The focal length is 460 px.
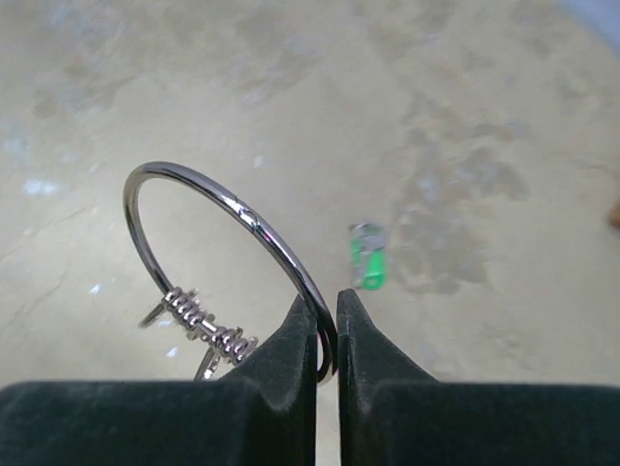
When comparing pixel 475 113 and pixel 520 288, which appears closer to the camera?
pixel 520 288

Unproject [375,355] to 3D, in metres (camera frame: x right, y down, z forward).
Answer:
(0.013, 0.024, 0.089)

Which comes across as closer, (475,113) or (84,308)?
(84,308)

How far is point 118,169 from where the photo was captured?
35.9cm

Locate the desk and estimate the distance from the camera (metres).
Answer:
(125,79), 0.377 metres

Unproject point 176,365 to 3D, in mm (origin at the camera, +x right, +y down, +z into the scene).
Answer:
(-94, 93, 329)

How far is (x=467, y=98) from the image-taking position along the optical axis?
1.328 feet

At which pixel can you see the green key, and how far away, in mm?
(368, 254), 360 mm

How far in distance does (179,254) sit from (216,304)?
47mm

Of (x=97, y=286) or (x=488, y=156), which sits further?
(x=488, y=156)

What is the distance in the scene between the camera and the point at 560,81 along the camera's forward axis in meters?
0.420

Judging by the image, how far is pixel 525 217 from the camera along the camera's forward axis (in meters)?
0.383

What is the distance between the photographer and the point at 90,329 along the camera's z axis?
12.96 inches

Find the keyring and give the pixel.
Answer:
[208,326]

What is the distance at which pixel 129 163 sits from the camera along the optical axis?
36.1 cm

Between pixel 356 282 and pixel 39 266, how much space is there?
0.753 feet

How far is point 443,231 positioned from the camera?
37.2 centimetres

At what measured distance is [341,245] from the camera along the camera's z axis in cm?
36.1

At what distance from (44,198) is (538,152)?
0.402 meters

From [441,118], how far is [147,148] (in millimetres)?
243
